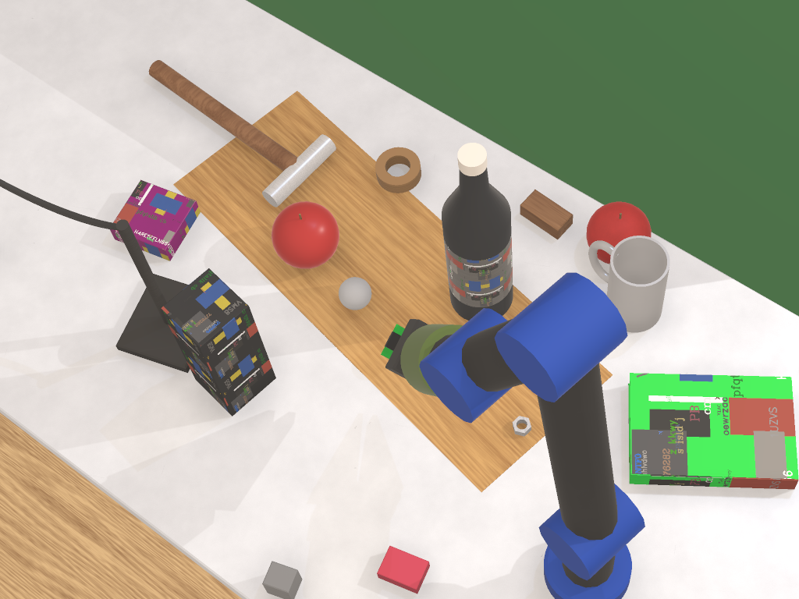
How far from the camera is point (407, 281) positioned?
1716 mm

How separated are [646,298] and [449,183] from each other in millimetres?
324

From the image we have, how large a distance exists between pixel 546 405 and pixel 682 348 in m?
0.524

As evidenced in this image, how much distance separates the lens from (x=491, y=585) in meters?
1.530

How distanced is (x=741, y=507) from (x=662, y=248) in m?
0.299

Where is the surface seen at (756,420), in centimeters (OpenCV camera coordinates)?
(39.6, 13.5, 156.3)

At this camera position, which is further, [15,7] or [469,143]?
[15,7]

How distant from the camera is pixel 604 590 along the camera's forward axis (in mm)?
1481

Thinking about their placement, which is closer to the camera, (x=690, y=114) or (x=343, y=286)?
(x=343, y=286)

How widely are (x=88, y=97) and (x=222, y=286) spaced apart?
19.85 inches

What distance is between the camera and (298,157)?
1.791m

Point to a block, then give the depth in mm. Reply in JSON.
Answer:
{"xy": [282, 581], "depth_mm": 1513}

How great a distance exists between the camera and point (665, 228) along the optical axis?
7.491 ft

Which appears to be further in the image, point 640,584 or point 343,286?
point 343,286

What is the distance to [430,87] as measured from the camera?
2.430 meters

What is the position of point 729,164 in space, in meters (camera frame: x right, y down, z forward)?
(0.476, -0.194, 2.029)

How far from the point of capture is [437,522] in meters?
1.568

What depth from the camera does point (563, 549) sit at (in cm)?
138.0
